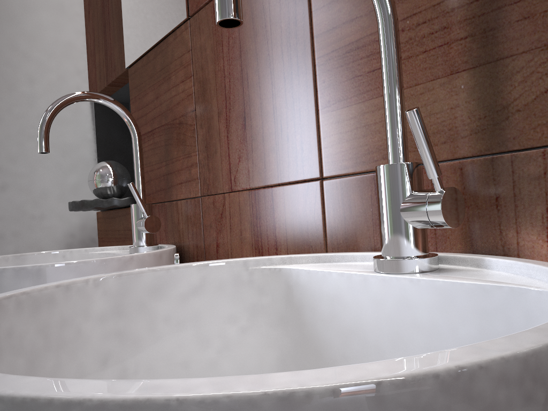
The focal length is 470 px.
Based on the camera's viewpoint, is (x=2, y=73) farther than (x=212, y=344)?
Yes

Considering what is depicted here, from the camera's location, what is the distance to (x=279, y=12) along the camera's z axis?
64 cm

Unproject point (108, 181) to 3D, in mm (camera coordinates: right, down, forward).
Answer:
(-404, -59, 1156)

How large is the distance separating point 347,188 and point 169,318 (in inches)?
9.6

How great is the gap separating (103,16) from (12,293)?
3.44 ft

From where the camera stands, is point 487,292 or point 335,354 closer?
point 487,292

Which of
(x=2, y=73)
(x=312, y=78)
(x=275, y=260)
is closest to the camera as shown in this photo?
(x=275, y=260)

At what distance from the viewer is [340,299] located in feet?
1.48

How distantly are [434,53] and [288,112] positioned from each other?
22 cm

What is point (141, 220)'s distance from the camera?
2.95ft

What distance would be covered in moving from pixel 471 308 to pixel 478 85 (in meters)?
0.20

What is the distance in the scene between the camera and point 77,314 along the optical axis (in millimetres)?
426

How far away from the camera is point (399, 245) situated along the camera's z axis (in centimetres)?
41

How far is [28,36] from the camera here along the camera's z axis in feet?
4.14

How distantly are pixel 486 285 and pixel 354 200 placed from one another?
0.74 ft

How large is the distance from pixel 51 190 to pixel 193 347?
943 mm

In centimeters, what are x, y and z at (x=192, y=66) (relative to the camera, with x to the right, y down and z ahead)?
(-14, -25, 84)

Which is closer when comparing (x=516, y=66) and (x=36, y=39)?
(x=516, y=66)

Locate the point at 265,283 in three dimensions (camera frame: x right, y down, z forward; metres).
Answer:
(-0.01, 0.09, 0.52)

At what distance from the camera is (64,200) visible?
1.29m

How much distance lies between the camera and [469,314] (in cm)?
34

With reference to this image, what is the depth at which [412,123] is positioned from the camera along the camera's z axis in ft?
1.22

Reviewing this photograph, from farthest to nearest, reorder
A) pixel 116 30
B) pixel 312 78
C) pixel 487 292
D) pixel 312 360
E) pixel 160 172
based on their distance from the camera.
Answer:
pixel 116 30 → pixel 160 172 → pixel 312 78 → pixel 312 360 → pixel 487 292
